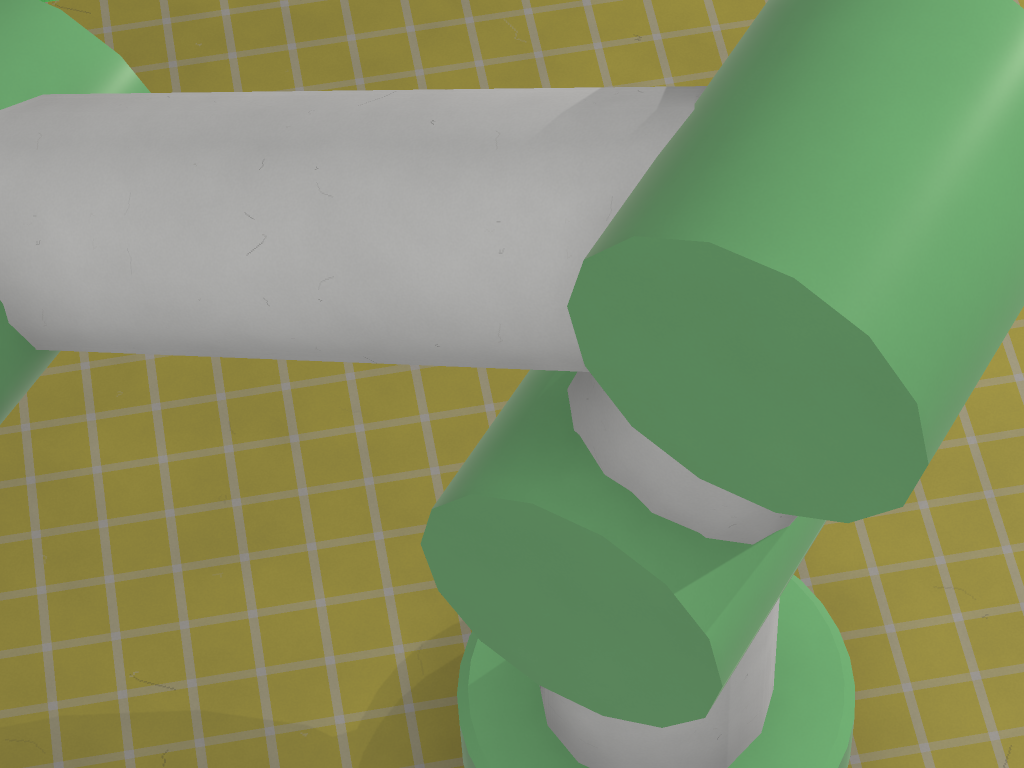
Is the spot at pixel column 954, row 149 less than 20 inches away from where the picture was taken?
No

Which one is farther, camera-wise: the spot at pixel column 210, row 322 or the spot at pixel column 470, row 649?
spot at pixel column 470, row 649

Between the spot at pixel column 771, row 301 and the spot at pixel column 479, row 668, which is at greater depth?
spot at pixel column 479, row 668

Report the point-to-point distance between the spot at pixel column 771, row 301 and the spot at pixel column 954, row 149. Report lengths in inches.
2.6

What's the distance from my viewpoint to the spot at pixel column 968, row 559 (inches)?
45.9

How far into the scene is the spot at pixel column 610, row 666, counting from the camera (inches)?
38.5

